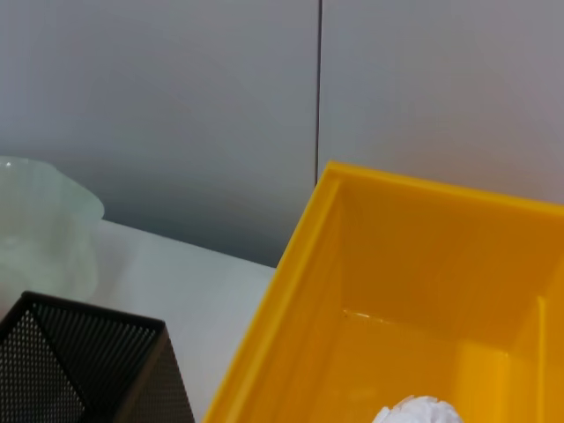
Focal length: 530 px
How far does the camera sit from the spot at column 98, row 355? I need it in inches. Format: JSON
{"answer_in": 10.3}

How much distance separates the camera from the spot at column 489, row 299? I need it in inches. Format: JSON
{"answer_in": 12.3}

Guess how far the spot at column 27, row 364 is from the lens. I need it in inches. Format: JSON
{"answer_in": 9.9}

What's the z-distance of the spot at column 189, row 113 from the camera? I need it in inches. Format: JSON
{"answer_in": 14.5}

Looking at this photo, what's the depth of the spot at column 23, row 176? I need it in inches. Format: JSON
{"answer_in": 15.4}

